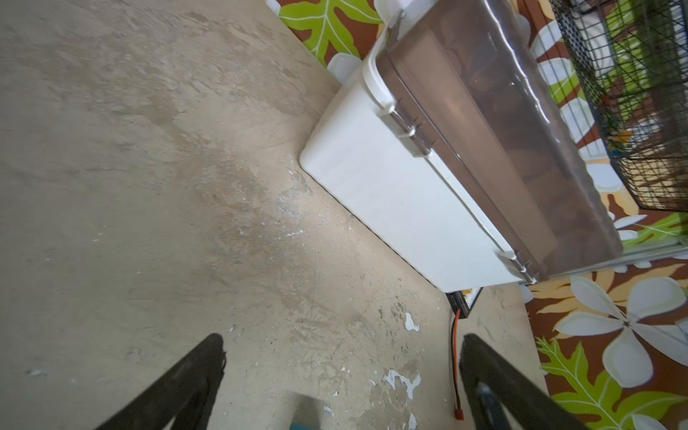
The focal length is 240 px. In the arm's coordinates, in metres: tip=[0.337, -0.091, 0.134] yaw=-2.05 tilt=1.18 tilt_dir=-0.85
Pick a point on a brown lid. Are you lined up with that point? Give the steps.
Brown lid: at (495, 129)
Spot straight below the gripper: (224, 365)
Error right in the image ≈ 0.115 m
Error up in the image ≈ 0.154 m
Image right, in the arm's axes = (cos(yaw), sin(yaw)) = (cos(-2.05), sin(-2.05)) = (-0.461, -0.887)
Image up, in the arm's axes = (-sin(yaw), cos(yaw)) = (0.887, -0.461)
Move = error right × image right + error up × image up = 0.115 × (-0.461, -0.887) + 0.154 × (0.887, -0.461) = (0.084, -0.173) m
Target = tip + move = (0.337, -0.091) + (0.084, -0.173) = (0.421, -0.264) m
Length of the move = √(0.084² + (-0.173)²) = 0.192 m
Lined up (within 0.02 m)? 0.192 ≥ 0.02, so no
